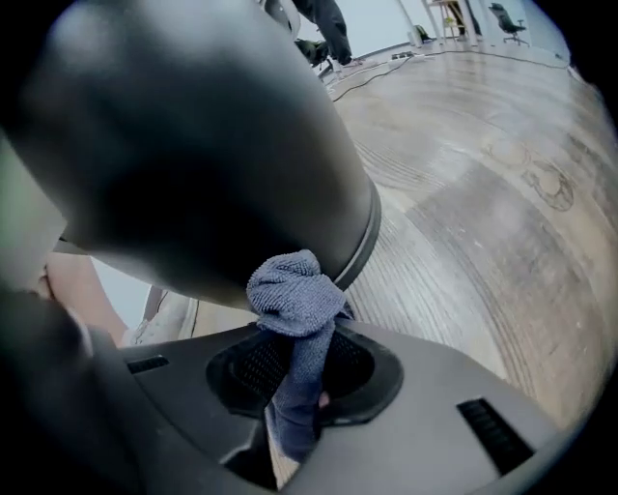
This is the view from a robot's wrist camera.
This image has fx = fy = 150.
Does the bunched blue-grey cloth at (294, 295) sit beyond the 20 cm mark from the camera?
Nope.

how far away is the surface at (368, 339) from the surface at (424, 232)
8.7 cm.

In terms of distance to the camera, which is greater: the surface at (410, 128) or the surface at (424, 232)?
The surface at (410, 128).

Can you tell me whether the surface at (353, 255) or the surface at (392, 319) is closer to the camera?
The surface at (392, 319).

